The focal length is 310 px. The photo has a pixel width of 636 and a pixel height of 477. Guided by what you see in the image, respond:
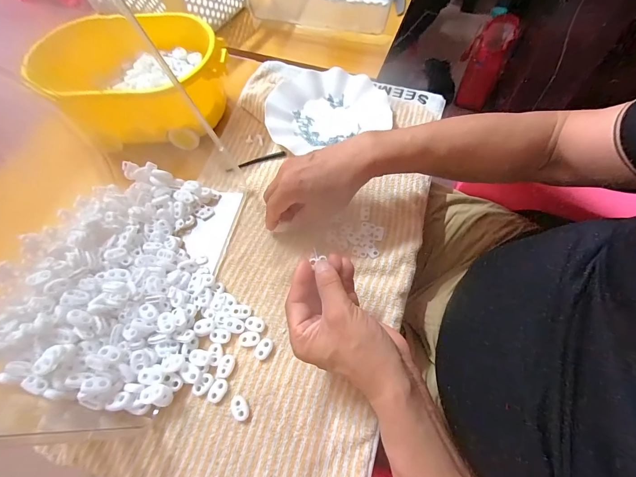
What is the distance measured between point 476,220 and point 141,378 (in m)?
0.458

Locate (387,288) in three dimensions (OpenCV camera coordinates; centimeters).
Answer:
(8.1, 5.9, 34.9)

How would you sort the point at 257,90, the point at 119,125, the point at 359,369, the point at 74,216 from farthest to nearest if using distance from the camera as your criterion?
the point at 257,90 → the point at 119,125 → the point at 74,216 → the point at 359,369

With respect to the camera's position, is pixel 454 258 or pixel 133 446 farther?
pixel 454 258

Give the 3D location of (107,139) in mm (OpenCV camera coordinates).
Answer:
(-292, -138, 445)

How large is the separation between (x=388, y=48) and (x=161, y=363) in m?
0.621

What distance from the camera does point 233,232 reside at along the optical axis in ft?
1.309

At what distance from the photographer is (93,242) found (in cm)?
35.8

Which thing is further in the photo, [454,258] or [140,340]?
[454,258]

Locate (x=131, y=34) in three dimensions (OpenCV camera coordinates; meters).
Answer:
(-0.272, -0.298, 0.469)

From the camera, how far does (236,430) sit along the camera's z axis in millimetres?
298

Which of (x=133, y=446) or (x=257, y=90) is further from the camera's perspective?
(x=257, y=90)

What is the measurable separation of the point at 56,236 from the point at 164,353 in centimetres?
17.2

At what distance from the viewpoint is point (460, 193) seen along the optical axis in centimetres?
47.3

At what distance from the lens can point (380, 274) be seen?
0.360m

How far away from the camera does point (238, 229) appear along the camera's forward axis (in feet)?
1.315

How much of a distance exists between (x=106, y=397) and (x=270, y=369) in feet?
0.496

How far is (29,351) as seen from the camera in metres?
0.293

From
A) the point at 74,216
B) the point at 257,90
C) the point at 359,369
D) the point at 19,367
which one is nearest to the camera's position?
the point at 359,369

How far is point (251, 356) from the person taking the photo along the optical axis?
32.8 cm

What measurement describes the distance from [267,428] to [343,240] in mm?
217

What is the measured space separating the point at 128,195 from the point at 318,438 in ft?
1.157

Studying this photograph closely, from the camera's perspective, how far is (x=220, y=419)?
0.994 feet
